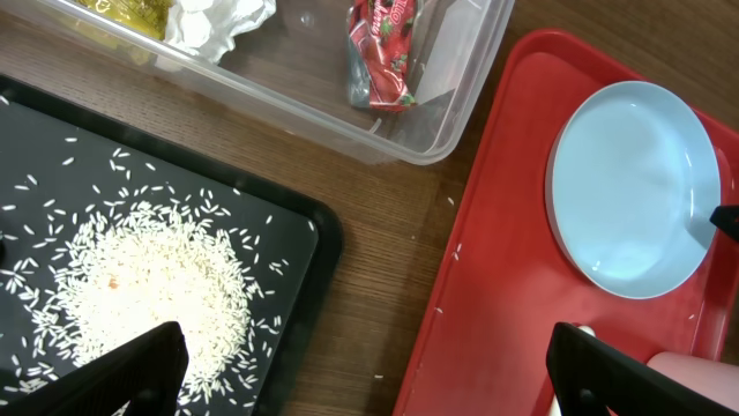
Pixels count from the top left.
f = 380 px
Suppose a half-photo thumbnail must include the tissue near (214, 17). Which half, right or left, should it show?
A. right B. left
B

Which way, left or right in the camera view, would the tissue near (214, 17) need to slide to close the horizontal gap with the red wrapper near (381, 52)?
A. left B. right
B

